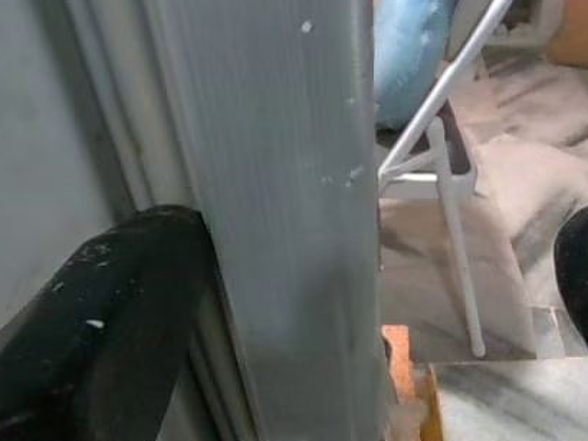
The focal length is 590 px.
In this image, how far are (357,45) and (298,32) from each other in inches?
0.40

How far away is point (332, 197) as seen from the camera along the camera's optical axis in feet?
0.32

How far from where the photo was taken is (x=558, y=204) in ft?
4.47

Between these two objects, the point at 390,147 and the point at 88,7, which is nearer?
the point at 88,7

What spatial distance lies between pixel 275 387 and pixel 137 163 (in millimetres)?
80

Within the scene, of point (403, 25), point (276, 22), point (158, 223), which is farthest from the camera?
point (403, 25)

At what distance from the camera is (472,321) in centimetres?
98.1

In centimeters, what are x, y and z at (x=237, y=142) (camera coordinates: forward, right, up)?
(8.8, -0.8, 1.2)

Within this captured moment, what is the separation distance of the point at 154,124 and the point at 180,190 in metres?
0.01

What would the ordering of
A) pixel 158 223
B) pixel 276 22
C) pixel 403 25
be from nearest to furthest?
pixel 276 22 < pixel 158 223 < pixel 403 25

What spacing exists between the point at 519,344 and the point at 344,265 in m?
1.05

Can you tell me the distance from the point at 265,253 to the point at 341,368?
5.4cm

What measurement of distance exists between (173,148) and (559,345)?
1.09m

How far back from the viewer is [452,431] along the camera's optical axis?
931 millimetres

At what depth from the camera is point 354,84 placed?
0.278 ft

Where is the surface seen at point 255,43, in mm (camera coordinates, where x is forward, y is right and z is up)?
(78, -5, 24)

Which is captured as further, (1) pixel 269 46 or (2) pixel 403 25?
(2) pixel 403 25

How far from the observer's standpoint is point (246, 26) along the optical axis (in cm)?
7.7

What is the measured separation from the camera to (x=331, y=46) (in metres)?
0.08

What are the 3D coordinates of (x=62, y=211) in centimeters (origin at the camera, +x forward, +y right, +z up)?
(10.2, -3.9, 0.2)

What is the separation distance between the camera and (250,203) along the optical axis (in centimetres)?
9.4

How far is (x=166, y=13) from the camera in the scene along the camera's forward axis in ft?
0.26
